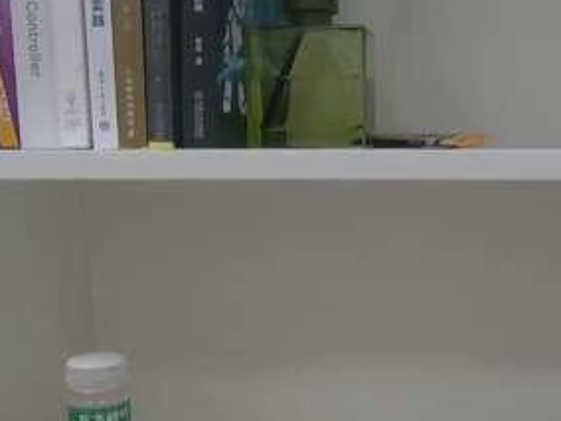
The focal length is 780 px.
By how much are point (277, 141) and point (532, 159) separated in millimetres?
219

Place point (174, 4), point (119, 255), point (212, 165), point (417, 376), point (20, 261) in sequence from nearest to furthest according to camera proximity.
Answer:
point (212, 165), point (174, 4), point (20, 261), point (417, 376), point (119, 255)

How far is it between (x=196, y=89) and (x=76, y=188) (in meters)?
0.253

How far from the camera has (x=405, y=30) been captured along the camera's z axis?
695 mm

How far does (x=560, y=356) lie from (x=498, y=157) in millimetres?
319

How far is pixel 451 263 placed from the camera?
70.1cm

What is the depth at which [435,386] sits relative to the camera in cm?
71.2

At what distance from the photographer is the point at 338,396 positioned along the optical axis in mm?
732

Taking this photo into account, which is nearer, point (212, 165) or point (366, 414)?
point (212, 165)

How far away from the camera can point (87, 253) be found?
0.772 meters

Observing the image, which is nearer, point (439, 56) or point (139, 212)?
point (439, 56)

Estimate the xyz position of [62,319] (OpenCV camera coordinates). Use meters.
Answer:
(-0.190, 0.097, 0.720)

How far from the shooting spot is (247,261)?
29.18 inches

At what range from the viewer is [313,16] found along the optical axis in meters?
0.588

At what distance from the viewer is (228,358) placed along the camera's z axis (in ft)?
2.467

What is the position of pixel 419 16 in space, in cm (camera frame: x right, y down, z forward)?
(12.4, -17.1, 69.1)

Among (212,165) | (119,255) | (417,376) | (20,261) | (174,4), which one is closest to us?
(212,165)

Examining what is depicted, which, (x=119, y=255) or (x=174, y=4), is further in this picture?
(x=119, y=255)

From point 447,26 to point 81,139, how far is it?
1.076 feet

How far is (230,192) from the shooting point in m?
0.731

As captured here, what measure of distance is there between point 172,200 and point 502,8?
0.347m

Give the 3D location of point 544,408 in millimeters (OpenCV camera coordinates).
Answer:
(246, 185, 691)

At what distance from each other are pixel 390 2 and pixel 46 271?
37.7cm
